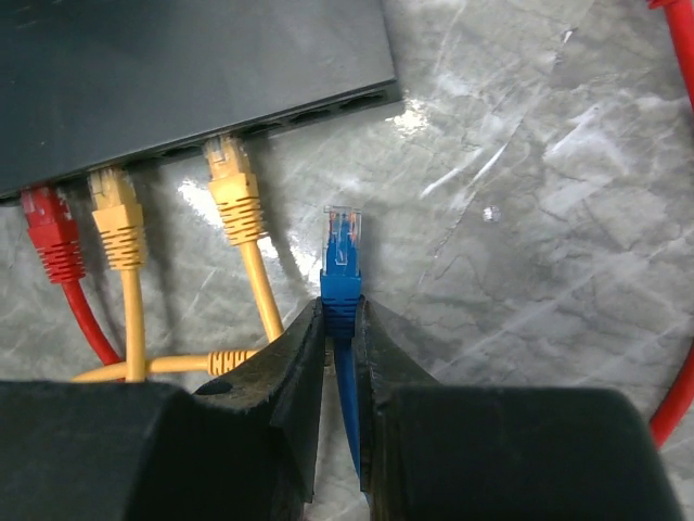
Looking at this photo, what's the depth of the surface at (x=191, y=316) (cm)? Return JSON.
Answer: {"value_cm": 16.3}
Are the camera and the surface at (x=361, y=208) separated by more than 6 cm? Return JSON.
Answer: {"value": true}
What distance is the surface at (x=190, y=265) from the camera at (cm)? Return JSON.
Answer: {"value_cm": 16.0}
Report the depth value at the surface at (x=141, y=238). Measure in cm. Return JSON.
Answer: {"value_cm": 14.9}
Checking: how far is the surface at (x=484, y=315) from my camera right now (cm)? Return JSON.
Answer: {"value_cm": 14.5}
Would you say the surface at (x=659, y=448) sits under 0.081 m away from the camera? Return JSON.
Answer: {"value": false}
